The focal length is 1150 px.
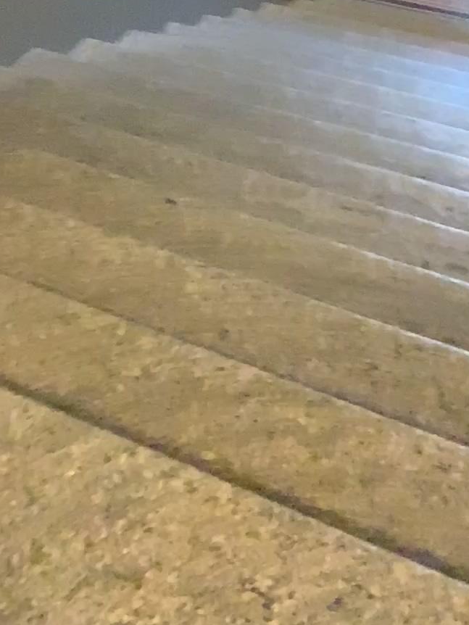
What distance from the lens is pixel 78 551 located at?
1559mm

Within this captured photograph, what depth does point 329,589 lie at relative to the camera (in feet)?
4.97

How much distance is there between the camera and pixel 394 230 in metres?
2.89

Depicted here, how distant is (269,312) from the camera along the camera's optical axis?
2302 mm

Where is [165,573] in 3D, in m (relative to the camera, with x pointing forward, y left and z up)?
(1.54, 0.09, -0.34)

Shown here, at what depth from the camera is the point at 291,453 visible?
1.85 metres

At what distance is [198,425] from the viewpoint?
6.20ft

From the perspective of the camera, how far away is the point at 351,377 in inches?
82.9

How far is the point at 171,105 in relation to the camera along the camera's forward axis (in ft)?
12.1

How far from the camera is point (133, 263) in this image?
94.8 inches
